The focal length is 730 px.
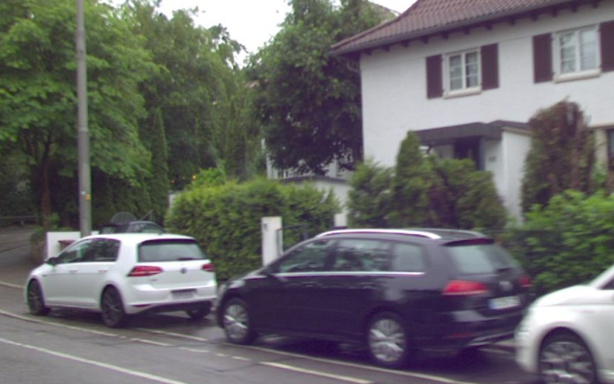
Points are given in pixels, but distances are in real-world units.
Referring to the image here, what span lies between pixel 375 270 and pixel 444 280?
3.37 ft

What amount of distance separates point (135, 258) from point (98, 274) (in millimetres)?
734

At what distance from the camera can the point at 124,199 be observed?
2849 cm

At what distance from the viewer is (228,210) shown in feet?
53.6

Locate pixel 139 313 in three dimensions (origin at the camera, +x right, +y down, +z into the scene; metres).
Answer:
(-2.51, 1.80, 11.37)

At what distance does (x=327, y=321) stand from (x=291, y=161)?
23.1 meters

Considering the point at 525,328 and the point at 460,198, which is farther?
the point at 460,198

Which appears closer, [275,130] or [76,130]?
[76,130]

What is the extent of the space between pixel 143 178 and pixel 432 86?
39.9 ft

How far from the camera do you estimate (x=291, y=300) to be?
8577 millimetres

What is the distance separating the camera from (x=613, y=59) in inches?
735

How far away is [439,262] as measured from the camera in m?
7.47

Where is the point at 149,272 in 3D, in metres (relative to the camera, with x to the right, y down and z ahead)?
(-2.40, 1.22, 11.61)

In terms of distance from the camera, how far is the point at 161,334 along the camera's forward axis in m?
11.5

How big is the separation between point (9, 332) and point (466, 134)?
37.0 ft

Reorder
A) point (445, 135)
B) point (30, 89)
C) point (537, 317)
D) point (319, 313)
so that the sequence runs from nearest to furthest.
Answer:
point (537, 317) < point (319, 313) < point (445, 135) < point (30, 89)

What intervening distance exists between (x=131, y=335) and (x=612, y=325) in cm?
791

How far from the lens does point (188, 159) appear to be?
154 ft

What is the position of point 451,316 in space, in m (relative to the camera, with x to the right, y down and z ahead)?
(1.45, 1.22, 7.19)

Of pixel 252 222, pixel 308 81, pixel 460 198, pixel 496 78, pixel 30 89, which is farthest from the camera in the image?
pixel 308 81

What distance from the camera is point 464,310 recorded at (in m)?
7.16

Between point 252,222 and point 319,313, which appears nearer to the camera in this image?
point 319,313

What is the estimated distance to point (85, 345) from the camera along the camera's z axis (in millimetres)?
12007
